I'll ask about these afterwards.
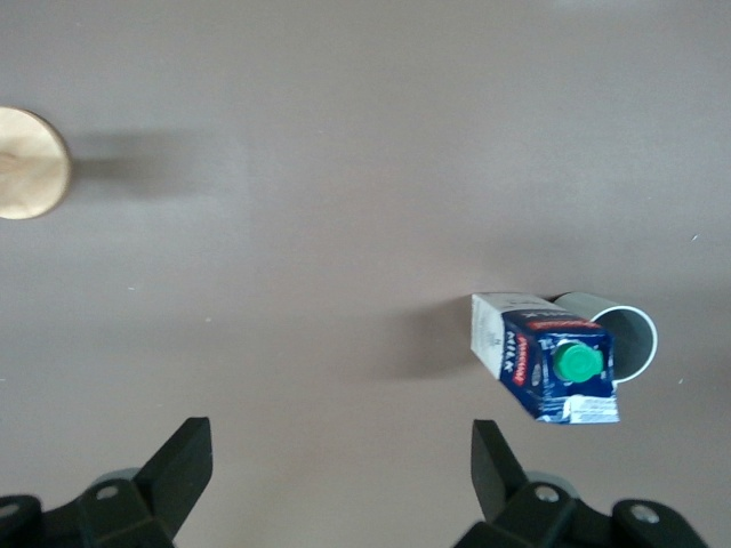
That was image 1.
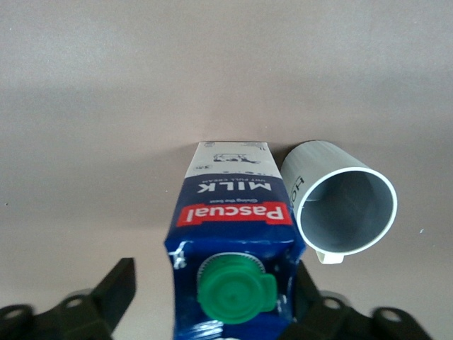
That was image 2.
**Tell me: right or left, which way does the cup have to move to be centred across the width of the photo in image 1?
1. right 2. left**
2

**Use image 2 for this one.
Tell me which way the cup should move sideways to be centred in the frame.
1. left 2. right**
1

